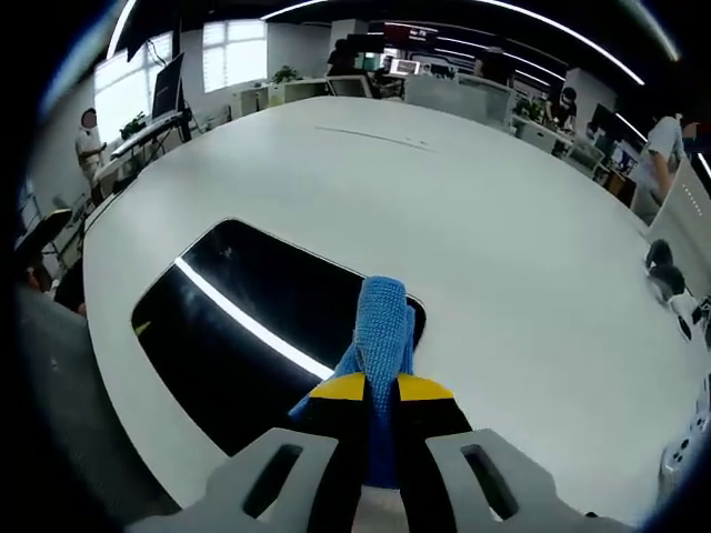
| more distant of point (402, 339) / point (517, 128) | Point (517, 128) |
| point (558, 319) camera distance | 163 millimeters |
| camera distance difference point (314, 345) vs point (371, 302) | 23 millimeters |
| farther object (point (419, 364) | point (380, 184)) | Point (380, 184) |
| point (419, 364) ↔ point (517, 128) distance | 2777 millimeters |
